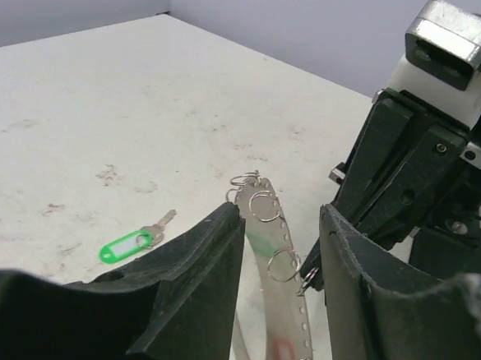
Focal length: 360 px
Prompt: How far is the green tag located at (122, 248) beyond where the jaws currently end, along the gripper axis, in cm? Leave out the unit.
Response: 7.1

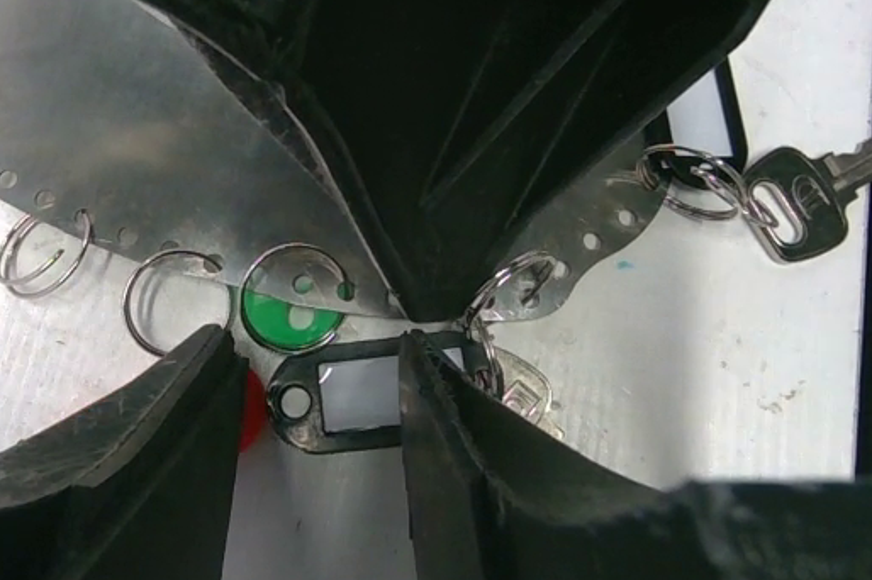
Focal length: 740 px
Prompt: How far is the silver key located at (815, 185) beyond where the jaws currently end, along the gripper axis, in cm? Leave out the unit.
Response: 3.6

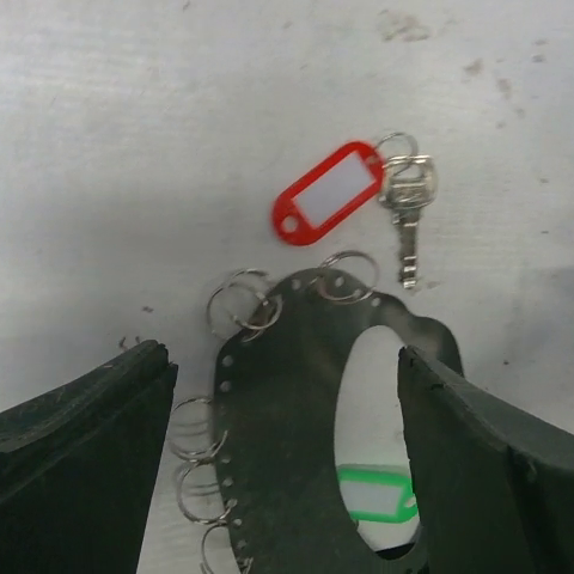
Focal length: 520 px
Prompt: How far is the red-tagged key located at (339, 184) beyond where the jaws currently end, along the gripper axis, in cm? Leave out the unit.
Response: 7.3

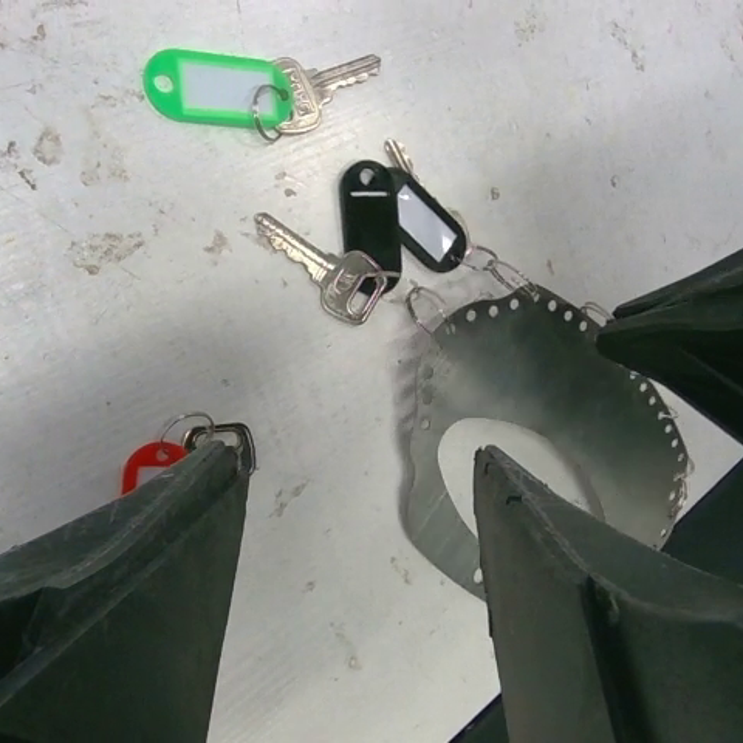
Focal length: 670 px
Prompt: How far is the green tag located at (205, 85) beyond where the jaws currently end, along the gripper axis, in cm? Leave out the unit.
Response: 12.6

